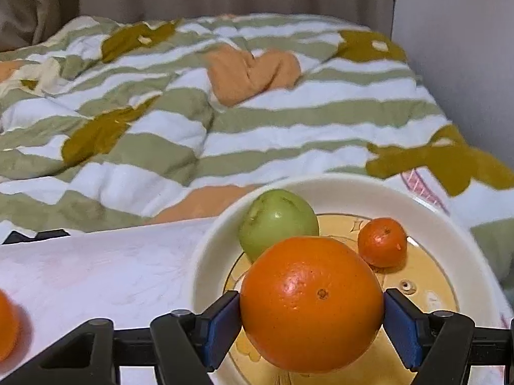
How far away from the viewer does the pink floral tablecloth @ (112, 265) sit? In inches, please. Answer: 10.1 inches.
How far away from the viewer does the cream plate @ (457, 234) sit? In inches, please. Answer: 10.4 inches.
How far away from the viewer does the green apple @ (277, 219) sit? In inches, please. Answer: 9.3 inches.
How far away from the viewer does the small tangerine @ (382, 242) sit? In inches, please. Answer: 10.1 inches.
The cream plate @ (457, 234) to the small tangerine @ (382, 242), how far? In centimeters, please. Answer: 5.9 centimeters.
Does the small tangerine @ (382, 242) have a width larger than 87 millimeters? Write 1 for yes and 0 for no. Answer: 0
